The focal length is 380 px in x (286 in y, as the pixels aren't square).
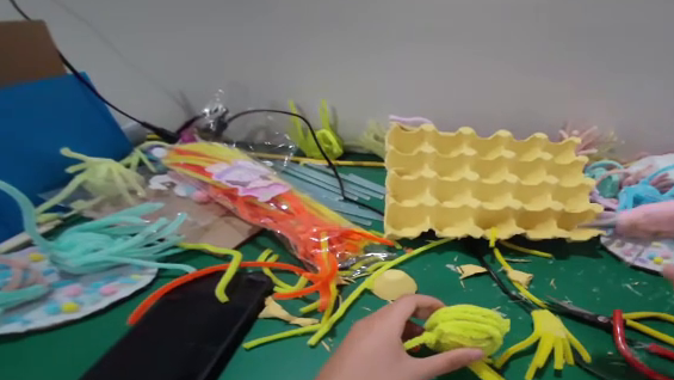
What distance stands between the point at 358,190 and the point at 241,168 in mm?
155

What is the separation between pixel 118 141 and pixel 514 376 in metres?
0.623

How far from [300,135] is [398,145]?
0.206 metres

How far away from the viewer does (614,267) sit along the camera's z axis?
36.6 cm

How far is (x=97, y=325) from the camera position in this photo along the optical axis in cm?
34.0

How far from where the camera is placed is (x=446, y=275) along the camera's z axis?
371 mm

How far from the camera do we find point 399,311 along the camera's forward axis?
23.4cm

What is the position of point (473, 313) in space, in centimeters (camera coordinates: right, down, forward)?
(9.0, 10.6, 22.8)

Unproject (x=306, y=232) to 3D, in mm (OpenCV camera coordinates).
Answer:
(-27, 53, 383)

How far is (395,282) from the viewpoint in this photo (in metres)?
0.340

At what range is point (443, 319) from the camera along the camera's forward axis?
231 mm

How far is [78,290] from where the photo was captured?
0.382 m

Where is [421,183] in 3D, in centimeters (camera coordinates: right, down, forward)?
(10.0, -1.3, 46.2)

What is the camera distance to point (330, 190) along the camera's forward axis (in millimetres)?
572

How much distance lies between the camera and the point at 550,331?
0.850 feet
